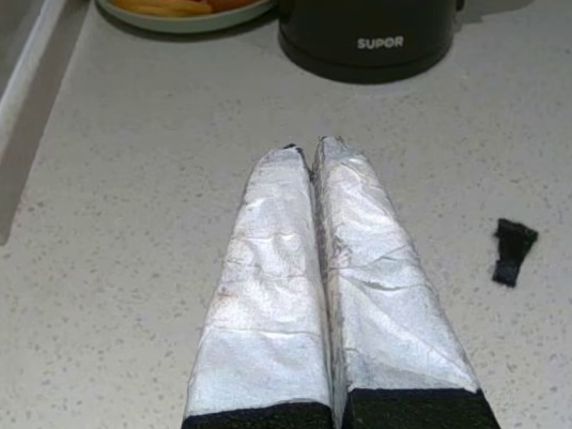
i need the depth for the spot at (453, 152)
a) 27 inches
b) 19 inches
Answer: b
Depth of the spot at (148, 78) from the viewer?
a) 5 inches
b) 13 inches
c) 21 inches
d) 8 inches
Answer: c
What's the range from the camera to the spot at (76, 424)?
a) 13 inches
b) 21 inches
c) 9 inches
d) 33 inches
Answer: a
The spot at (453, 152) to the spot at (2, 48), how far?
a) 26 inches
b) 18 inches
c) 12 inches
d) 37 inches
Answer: c
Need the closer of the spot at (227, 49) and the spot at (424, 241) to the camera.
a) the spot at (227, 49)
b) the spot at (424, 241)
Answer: b
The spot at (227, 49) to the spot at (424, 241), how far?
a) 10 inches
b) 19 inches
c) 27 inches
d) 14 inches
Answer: a
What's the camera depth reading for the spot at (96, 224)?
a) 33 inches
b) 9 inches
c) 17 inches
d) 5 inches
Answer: c
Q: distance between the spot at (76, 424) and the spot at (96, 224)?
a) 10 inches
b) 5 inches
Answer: b
